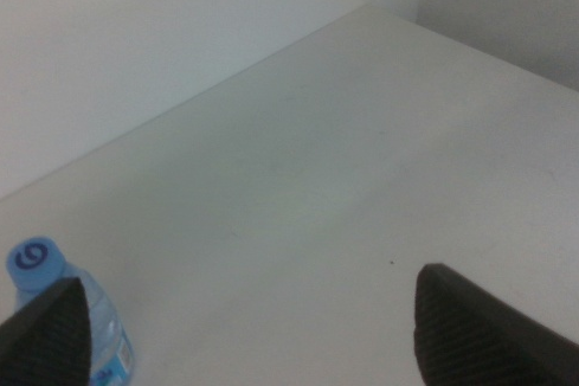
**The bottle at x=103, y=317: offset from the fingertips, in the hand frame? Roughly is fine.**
The fingertips need to go 10 cm to the left, 16 cm down and 22 cm forward.

